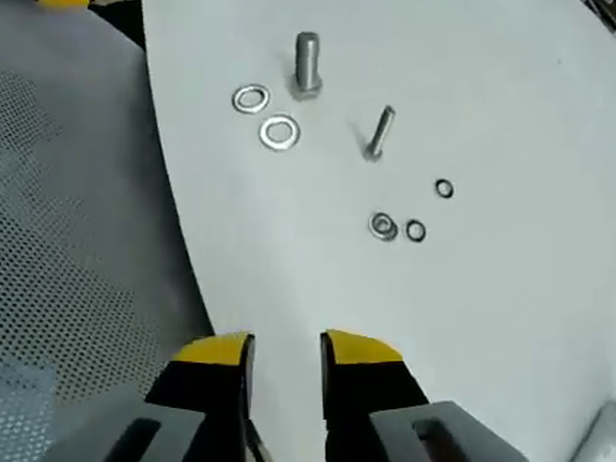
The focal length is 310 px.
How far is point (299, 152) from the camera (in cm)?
26.1
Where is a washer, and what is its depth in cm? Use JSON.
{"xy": [282, 120], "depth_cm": 27.5}
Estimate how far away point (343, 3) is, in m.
0.348
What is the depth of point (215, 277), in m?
0.225
